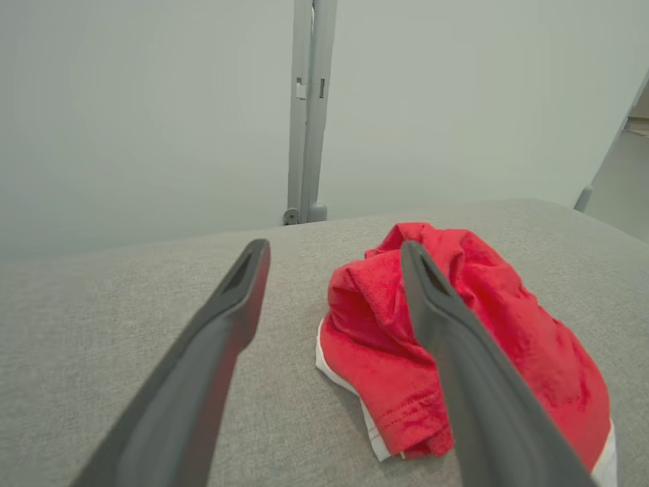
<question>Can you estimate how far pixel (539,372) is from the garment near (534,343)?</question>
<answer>1.5 cm</answer>
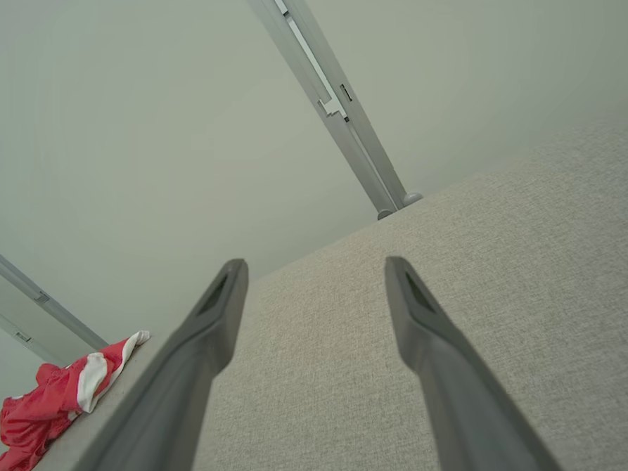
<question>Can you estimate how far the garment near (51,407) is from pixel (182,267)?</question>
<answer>46.1 cm</answer>
